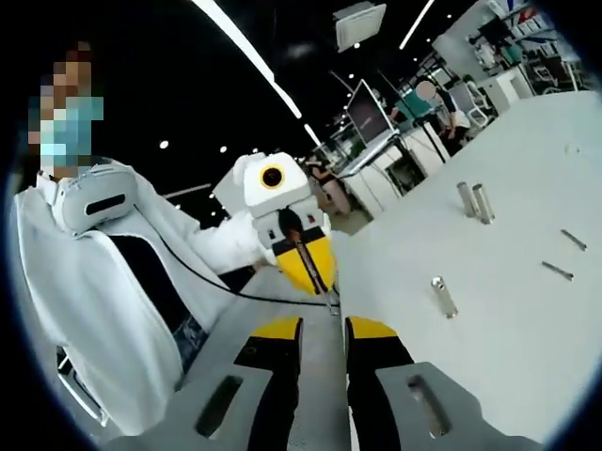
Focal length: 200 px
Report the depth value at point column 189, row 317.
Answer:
I'd say 21.8 centimetres.
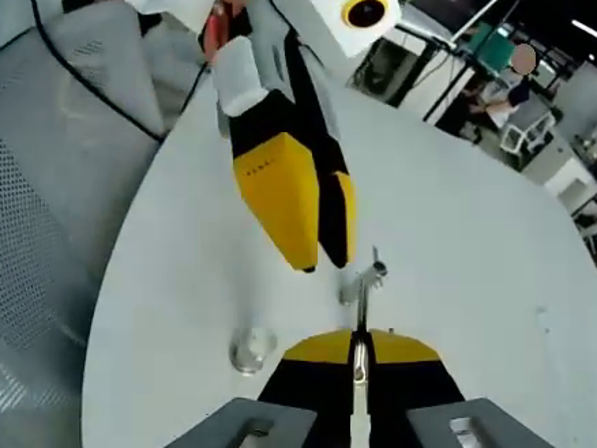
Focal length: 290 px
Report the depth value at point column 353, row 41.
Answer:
I'd say 14.9 centimetres.
